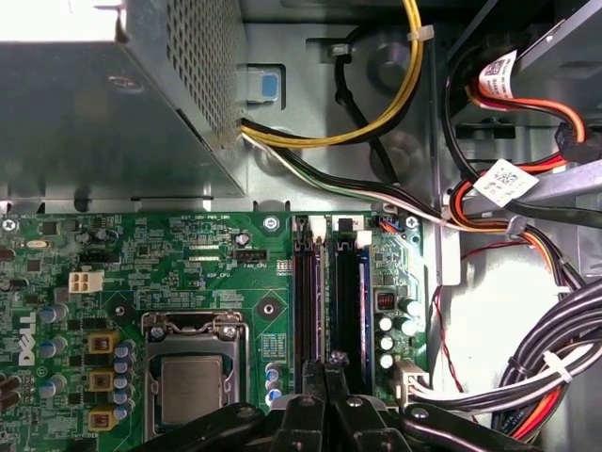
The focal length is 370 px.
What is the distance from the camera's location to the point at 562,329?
0.141m

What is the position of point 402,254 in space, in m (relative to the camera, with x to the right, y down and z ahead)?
(0.053, 0.012, 0.193)

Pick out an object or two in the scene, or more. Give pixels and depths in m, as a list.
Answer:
- dark ram stick (305, 301): 0.186 m
- motherboard (235, 282): 0.190 m
- processor socket (188, 380): 0.181 m
- grey power supply box (93, 104): 0.073 m

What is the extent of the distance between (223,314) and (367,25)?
176mm

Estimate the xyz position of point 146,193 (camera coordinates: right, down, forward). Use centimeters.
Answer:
(-7.5, -1.9, 18.3)

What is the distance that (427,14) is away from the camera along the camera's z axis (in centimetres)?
20.0

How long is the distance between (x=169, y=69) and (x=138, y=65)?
15mm

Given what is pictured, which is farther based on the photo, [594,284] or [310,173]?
[310,173]

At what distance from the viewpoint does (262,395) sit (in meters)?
0.187

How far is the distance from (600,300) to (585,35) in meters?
0.092

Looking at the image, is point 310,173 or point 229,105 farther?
point 310,173

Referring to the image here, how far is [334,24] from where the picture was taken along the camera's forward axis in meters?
0.211

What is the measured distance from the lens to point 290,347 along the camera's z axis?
0.620 ft

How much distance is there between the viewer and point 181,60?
0.263ft

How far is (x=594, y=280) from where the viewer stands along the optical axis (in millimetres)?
148

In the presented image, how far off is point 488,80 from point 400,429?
0.129m

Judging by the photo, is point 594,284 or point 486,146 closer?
point 594,284

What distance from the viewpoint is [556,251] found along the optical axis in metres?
0.165
